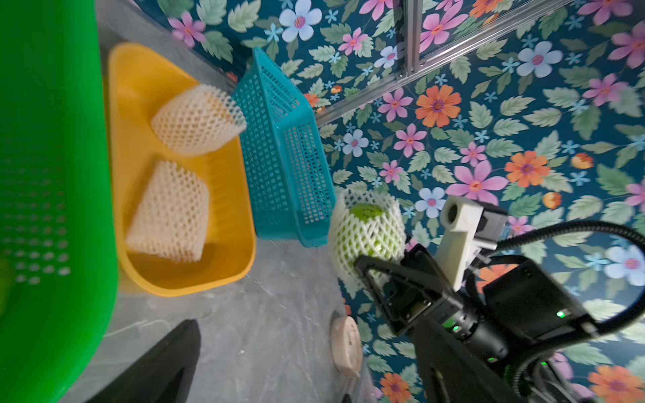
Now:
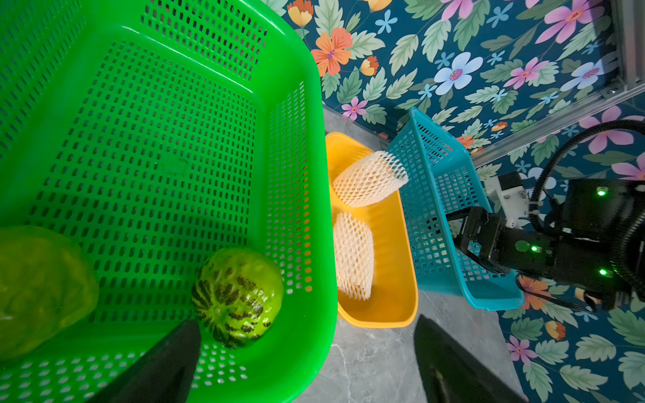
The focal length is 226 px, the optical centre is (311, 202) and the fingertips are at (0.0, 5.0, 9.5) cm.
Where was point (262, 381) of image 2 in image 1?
out of view
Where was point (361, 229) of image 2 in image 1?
[191, 182]
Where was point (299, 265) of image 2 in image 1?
[48, 239]
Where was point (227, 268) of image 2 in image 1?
out of view
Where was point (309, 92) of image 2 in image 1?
out of view
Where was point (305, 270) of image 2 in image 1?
[60, 245]
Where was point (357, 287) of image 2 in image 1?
[187, 250]
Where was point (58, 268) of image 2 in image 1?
out of view
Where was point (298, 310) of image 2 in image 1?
[48, 303]
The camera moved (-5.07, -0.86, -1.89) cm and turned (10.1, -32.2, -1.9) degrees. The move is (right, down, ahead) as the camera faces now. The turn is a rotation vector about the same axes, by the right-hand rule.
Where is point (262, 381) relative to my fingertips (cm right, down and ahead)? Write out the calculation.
Same point in image 1: out of view, so can't triangulate
Estimated depth ≈ 14.5 cm
Right of the camera ≈ -3.2 cm
Down from the camera ≈ 10.8 cm
Offset = (right, down, depth) − fingertips = (-3.2, 10.8, 14.5) − (0.0, 5.0, 9.5) = (-3.2, 5.8, 5.0) cm
Between the fingers? no
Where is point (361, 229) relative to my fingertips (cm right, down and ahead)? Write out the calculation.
Same point in image 1: (191, 182)
Lens distortion: small
With the camera's turn undone = (191, 182) rotated by (-10.1, 32.2, 1.9) degrees = (328, 221)
Shift in x = 328 − 361 = -33 px
Pixels from centre = 328 − 311 = 17 px
Depth = (focal length × move right − pixels from centre × move ahead) ÷ shift = (226 × (-5.07) − 17 × (-1.89)) ÷ (-33) = (-1145.82 − (-32.13)) ÷ (-33) = -1113.69 ÷ (-33) = 33.7 cm
Right of the camera ≈ 7.5 cm
Down from the camera ≈ 3.7 cm
Offset = (right, down, depth) − fingertips = (7.5, 3.7, 33.7) − (0.0, 5.0, 9.5) = (7.5, -1.3, 24.2) cm
Between the fingers? no
